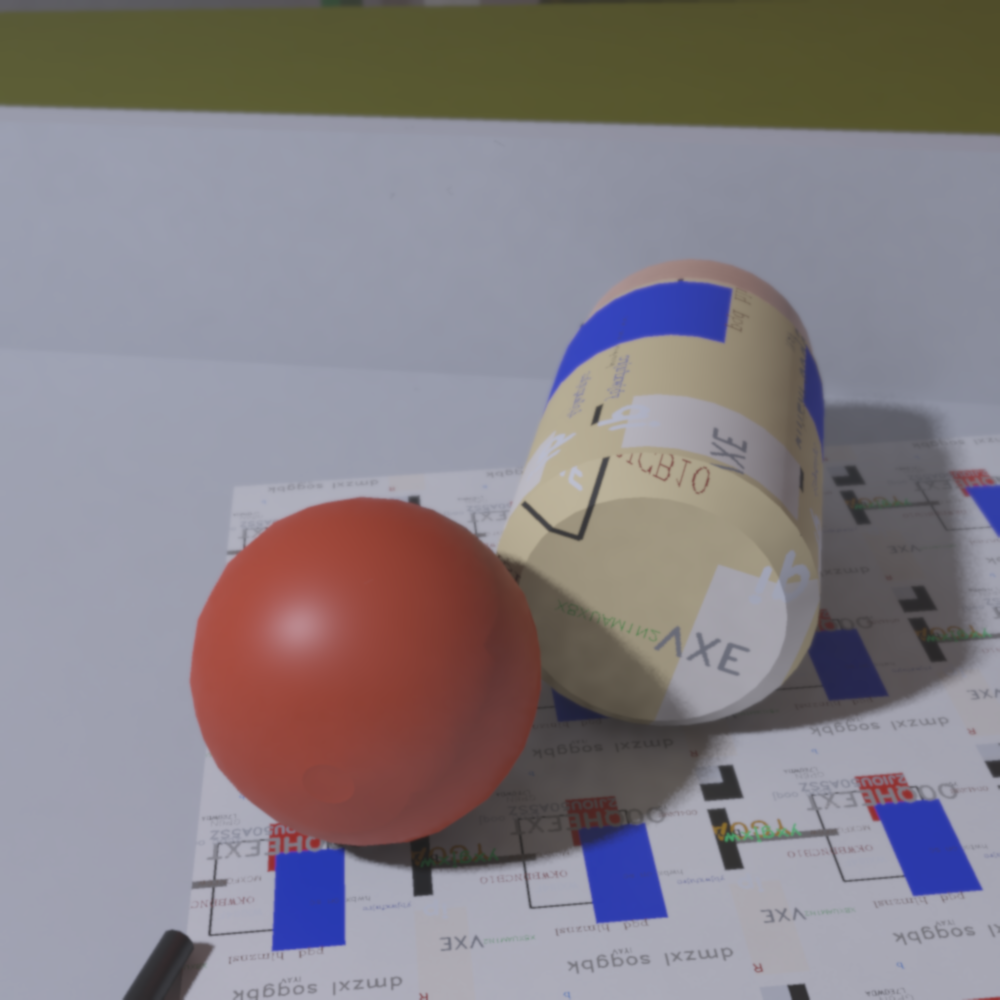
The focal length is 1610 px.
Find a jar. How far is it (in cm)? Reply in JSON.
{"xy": [675, 499], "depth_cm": 29.6}
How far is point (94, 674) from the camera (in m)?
0.35
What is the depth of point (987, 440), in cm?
43.0
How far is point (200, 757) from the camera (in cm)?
32.6
